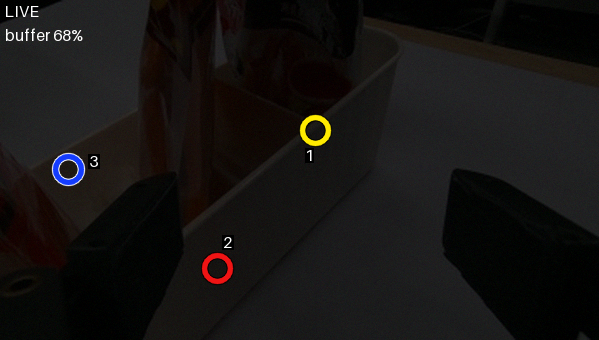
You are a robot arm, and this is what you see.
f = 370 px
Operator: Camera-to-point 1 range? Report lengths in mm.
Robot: Approximately 165 millimetres.
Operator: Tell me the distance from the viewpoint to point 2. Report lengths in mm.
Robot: Approximately 155 millimetres.
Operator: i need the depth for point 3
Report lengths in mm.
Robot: Approximately 222 millimetres.
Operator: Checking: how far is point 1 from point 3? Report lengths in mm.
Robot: Approximately 164 millimetres.
